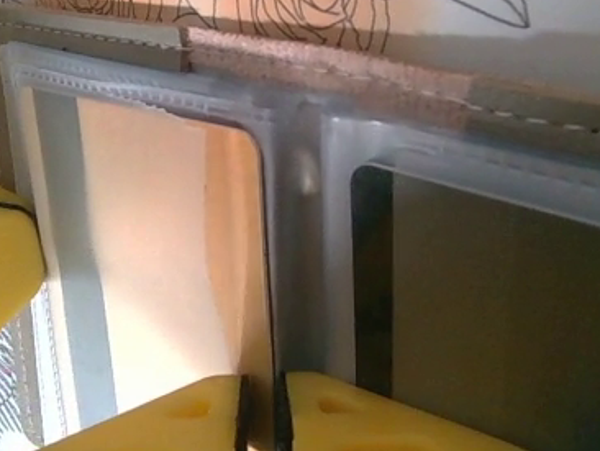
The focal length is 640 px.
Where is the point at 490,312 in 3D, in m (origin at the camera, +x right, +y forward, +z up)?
(0.020, 0.072, -0.009)

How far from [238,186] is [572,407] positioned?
1.84 inches

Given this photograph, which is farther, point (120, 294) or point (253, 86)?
point (120, 294)

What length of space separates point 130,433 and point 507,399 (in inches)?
1.66

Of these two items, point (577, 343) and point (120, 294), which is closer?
point (577, 343)

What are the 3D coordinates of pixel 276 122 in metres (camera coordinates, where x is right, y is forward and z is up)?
(-0.003, 0.081, 0.013)

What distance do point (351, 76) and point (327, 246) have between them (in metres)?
0.02

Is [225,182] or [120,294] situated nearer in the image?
[225,182]

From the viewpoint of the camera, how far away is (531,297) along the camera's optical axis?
68mm

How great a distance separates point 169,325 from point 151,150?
0.03 meters

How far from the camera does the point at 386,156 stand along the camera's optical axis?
7.3 cm

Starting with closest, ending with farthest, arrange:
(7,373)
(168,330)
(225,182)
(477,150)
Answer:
(477,150), (225,182), (168,330), (7,373)

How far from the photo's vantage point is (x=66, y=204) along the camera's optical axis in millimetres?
116

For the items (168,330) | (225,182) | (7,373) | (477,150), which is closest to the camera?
(477,150)

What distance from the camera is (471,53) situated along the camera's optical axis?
6.7cm

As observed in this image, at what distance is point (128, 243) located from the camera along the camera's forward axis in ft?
0.35

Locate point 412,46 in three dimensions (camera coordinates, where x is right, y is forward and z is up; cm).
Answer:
(1.2, 7.0, 2.0)

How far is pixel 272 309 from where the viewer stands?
0.294 feet

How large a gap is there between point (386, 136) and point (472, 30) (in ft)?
0.05

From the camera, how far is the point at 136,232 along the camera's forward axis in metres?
0.10

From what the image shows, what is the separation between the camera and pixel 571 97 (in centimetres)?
6.2

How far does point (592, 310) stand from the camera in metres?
0.07
